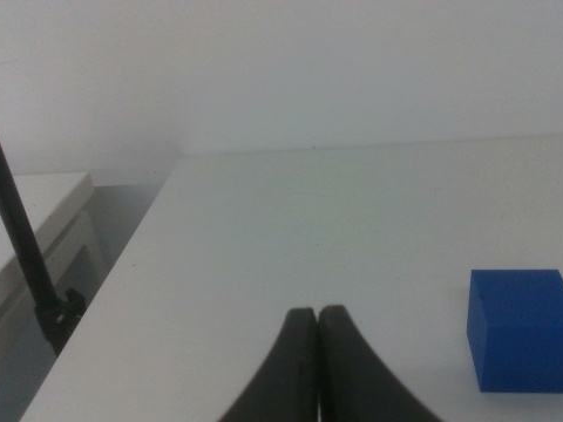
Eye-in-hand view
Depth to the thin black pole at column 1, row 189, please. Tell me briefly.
Maybe 420 millimetres.

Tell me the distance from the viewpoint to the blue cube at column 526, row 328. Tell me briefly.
It's about 274 millimetres away.

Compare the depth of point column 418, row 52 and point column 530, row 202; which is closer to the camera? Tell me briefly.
I'd say point column 530, row 202.

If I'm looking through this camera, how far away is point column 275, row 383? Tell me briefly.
About 84 millimetres.

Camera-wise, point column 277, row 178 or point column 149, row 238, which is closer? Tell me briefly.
Going with point column 149, row 238.

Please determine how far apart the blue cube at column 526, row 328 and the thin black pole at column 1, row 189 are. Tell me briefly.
380 millimetres or so.

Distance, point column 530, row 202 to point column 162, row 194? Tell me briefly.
Straight line: 362 millimetres.

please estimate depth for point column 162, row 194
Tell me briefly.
About 567 millimetres from the camera.

